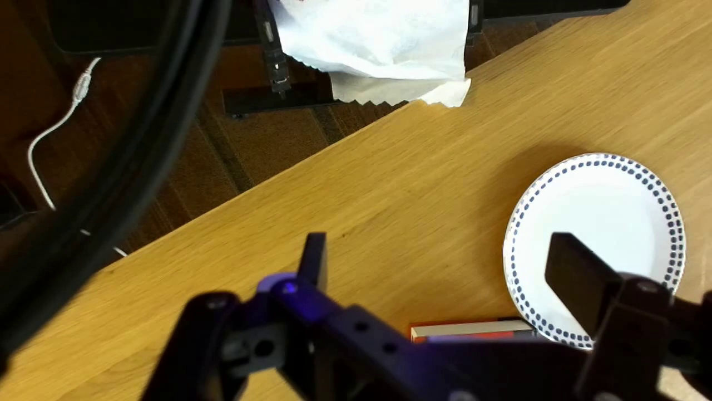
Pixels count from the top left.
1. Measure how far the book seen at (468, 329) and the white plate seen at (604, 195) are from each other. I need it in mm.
261 millimetres.
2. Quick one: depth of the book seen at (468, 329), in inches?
20.8 inches.
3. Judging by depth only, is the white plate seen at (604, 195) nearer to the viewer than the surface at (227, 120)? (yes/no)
Yes.
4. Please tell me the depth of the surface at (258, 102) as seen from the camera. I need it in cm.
125.1 centimetres.
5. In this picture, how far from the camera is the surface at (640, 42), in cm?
56.1 centimetres.
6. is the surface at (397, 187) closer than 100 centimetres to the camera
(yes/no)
Yes.
